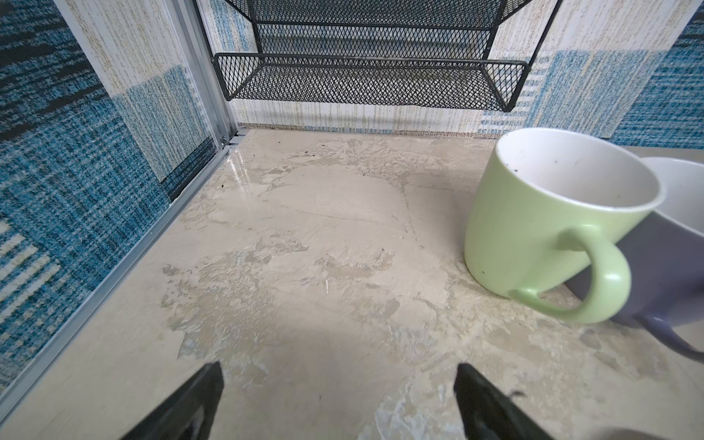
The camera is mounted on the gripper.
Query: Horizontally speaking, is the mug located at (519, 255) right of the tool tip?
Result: yes
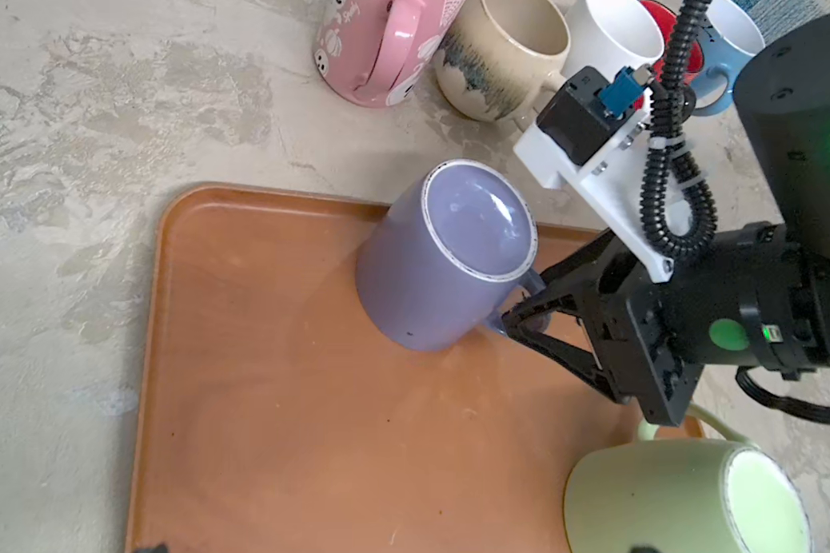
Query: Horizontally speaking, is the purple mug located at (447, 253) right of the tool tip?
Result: yes
